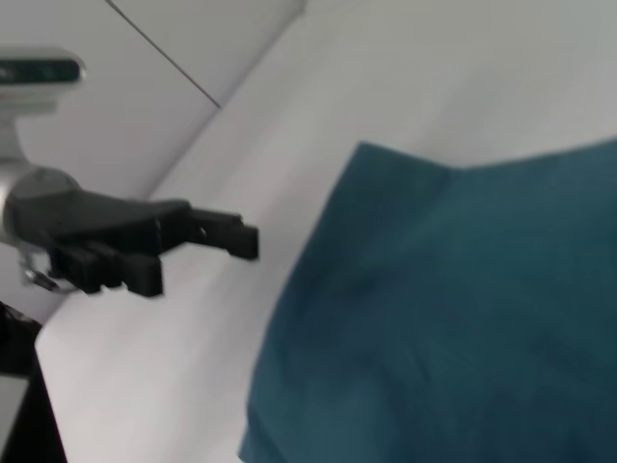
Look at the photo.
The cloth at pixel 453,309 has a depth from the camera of 0.32 m.
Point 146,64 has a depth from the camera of 0.79 m.
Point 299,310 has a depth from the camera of 0.41 m.
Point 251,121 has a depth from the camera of 0.73 m.
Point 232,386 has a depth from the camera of 0.42 m.
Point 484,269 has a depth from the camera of 0.32 m.
